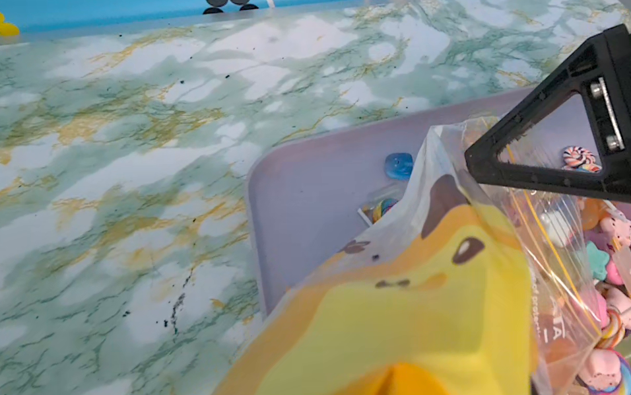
the tray @ (315, 193) camera depth: 353 millimetres
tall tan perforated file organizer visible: N
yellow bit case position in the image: not in frame
